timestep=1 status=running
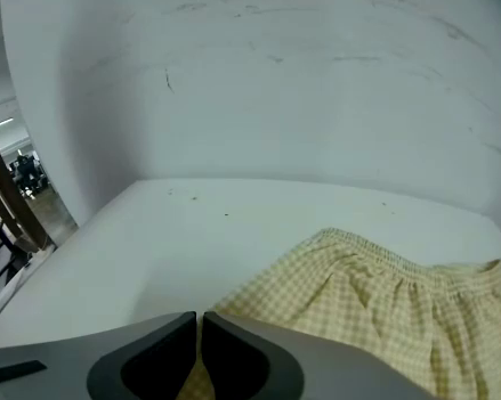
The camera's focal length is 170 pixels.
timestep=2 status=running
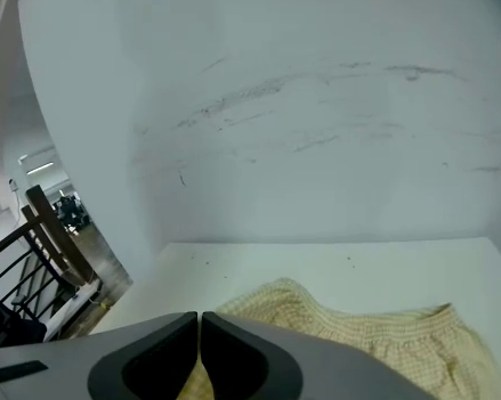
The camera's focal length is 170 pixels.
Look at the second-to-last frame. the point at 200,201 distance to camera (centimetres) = 23.9
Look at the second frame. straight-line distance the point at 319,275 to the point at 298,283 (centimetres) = 4.0
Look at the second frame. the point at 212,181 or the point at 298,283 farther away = point at 212,181
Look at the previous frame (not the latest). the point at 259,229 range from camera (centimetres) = 19.3
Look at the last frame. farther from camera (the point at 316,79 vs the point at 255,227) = point at 255,227
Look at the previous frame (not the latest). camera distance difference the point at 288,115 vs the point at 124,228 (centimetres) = 5.8
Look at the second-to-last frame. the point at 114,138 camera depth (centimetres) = 27.1
